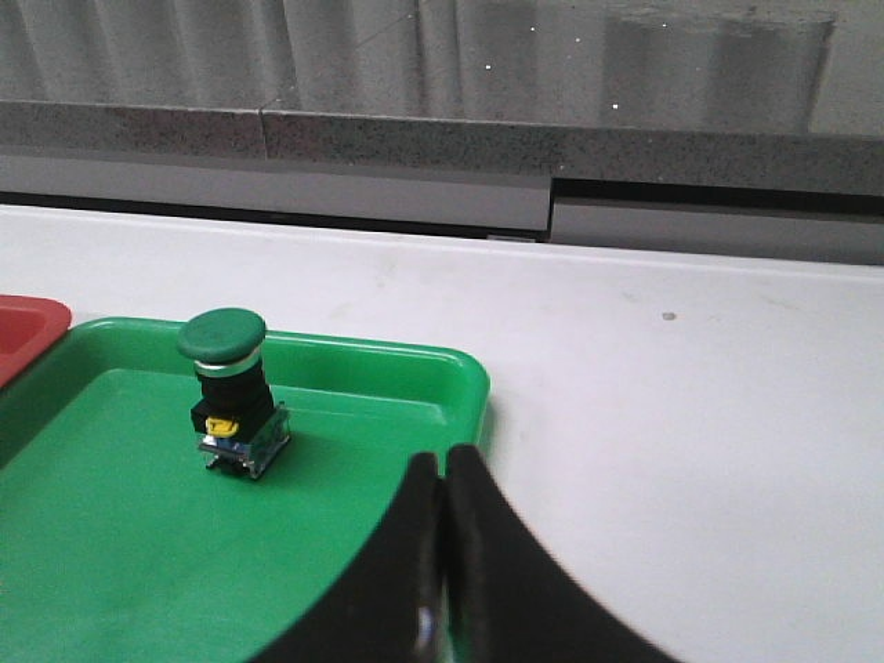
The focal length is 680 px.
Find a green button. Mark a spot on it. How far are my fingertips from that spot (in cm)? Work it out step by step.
Where the fingertips would meet: at (455, 502), depth ≈ 11.7 cm
Green button: at (223, 334), depth ≈ 30.1 cm
Ahead = object depth − fingertip depth = 30.1 − 11.7 = 18.4 cm
Right of the fingertips ≈ -9.8 cm
Down from the fingertips ≈ -2.3 cm
Distance = √(ahead² + right² + down²) = √(18.4² + (-9.8)² + (-2.3)²) = 21.0 cm
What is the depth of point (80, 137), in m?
0.559
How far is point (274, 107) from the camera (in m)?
0.528
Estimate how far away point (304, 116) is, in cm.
51.4
